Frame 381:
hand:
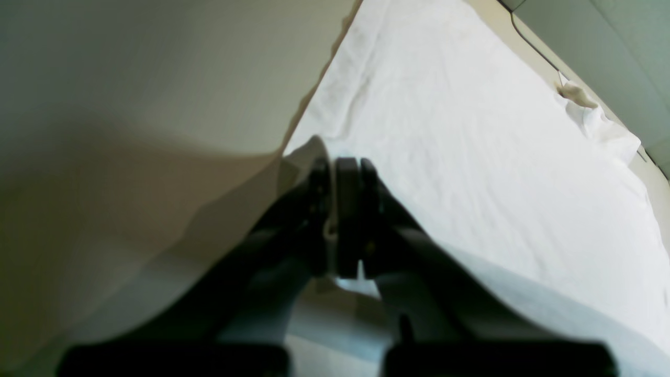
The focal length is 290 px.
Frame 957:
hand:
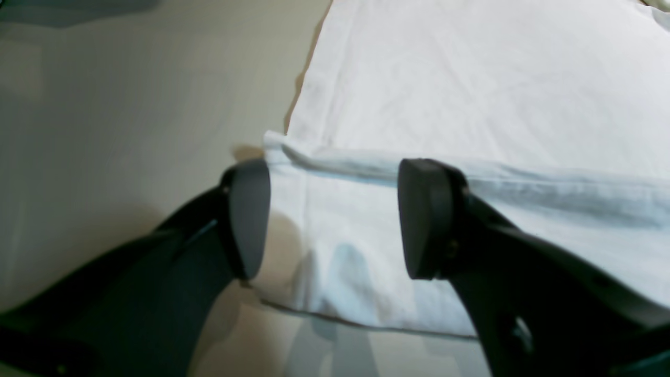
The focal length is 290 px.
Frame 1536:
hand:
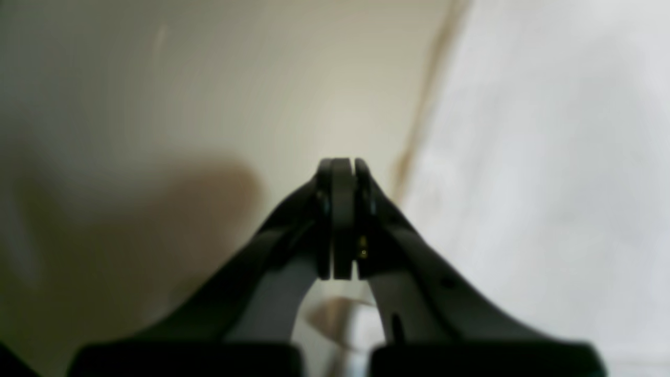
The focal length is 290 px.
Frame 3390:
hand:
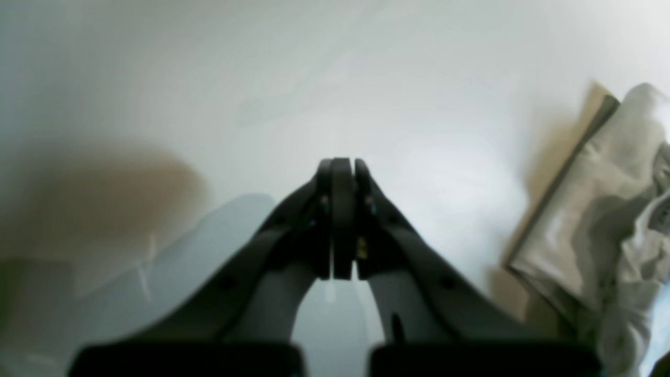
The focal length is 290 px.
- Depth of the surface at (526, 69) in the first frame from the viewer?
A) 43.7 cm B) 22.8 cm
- A
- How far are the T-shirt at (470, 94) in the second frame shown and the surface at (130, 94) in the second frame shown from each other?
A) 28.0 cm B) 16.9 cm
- A
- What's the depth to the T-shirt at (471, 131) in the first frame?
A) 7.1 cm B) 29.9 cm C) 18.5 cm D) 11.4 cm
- B
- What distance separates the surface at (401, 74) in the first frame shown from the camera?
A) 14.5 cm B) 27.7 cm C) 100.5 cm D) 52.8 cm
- B
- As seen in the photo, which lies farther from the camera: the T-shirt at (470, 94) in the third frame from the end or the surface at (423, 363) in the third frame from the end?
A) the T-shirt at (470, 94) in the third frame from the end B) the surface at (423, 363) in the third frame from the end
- A
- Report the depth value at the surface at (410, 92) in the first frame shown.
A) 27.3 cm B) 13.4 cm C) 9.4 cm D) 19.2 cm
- A
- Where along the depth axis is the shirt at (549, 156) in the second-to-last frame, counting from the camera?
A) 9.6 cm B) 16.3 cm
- B
